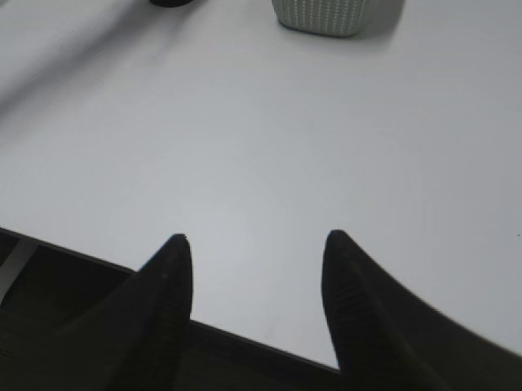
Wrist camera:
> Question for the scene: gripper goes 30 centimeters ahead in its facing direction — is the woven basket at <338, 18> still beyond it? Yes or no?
yes
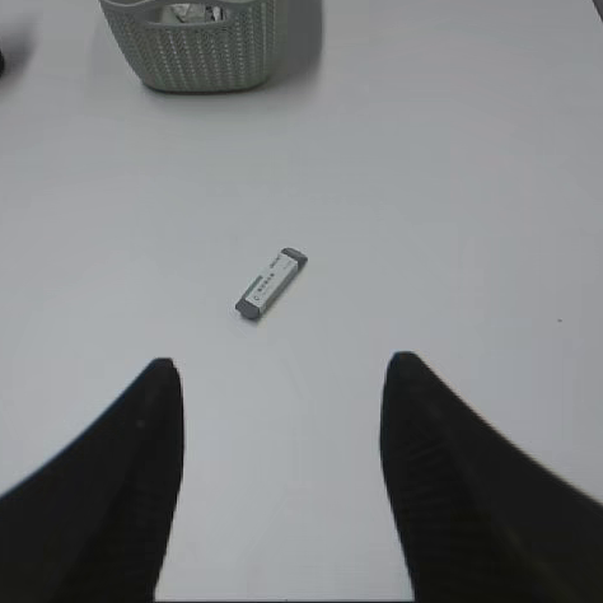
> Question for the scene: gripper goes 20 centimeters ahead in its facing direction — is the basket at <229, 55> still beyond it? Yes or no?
yes
